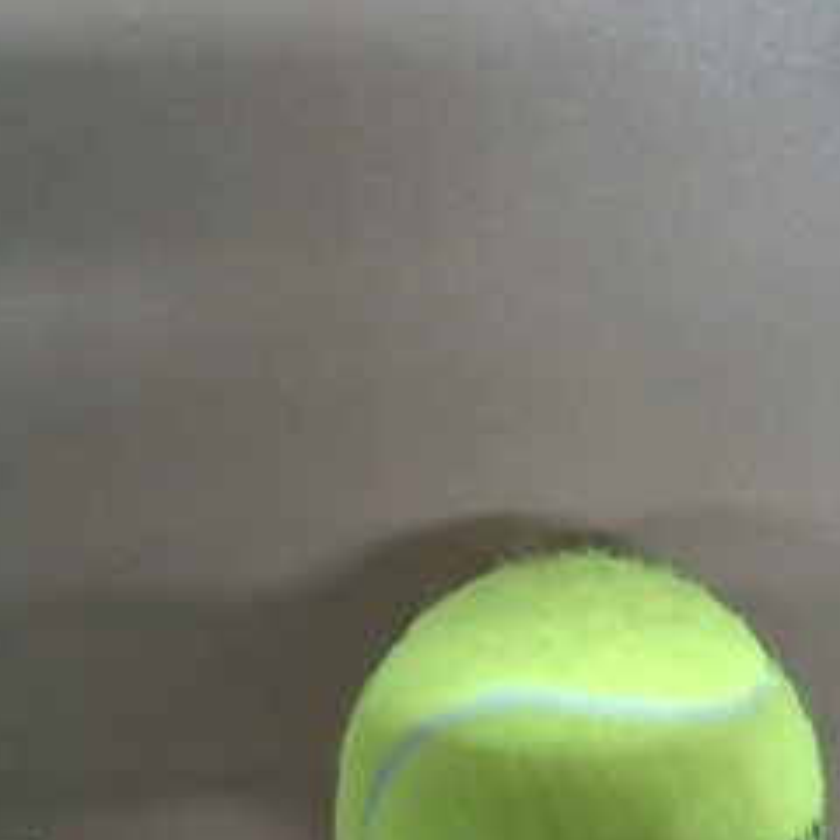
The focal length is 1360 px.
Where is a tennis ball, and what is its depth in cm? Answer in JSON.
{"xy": [582, 806], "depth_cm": 15.0}
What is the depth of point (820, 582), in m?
0.21
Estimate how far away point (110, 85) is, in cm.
18.8
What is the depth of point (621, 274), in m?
0.20
